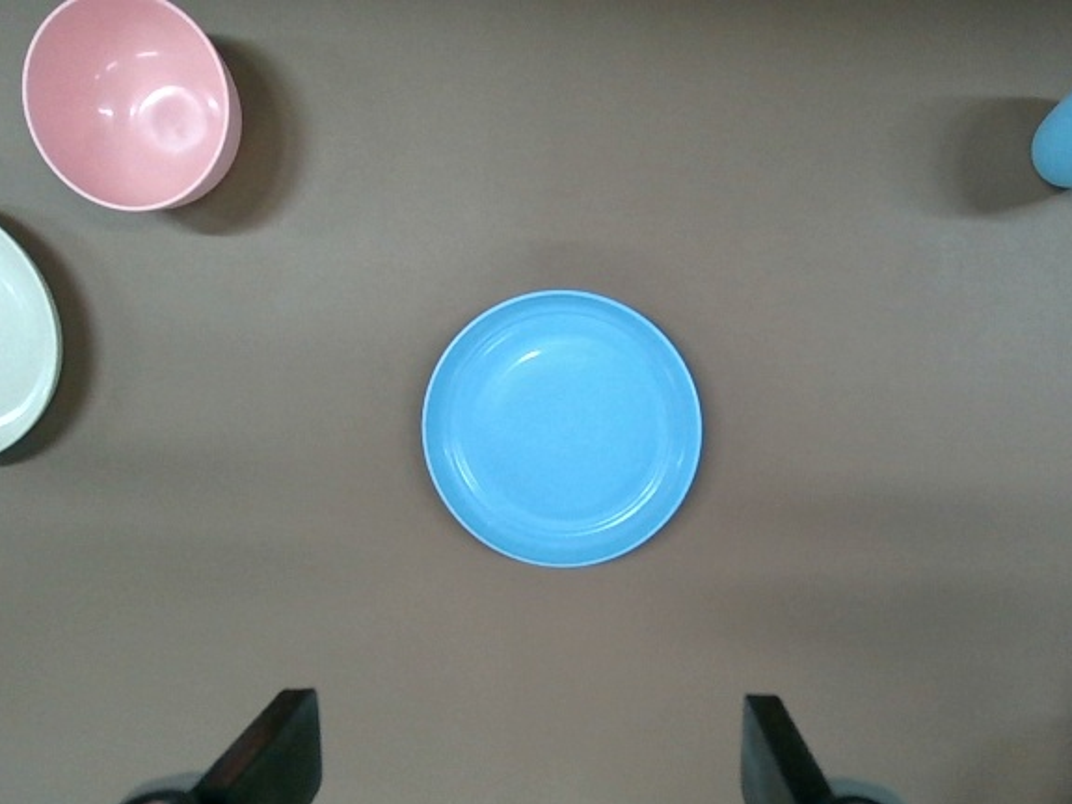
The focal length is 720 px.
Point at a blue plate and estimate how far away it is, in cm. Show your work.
Location: (564, 425)
Endpoints: (421, 428), (702, 428)
Span in the image = 702 - 421 = 281 px
Real span ≈ 20.1 cm
Distance from the camera = focal length · real span / span in the image = 720 · 20.1 / 281 = 51.5 cm
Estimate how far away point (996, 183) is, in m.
0.50
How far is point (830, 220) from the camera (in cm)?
50.4
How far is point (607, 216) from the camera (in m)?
0.51
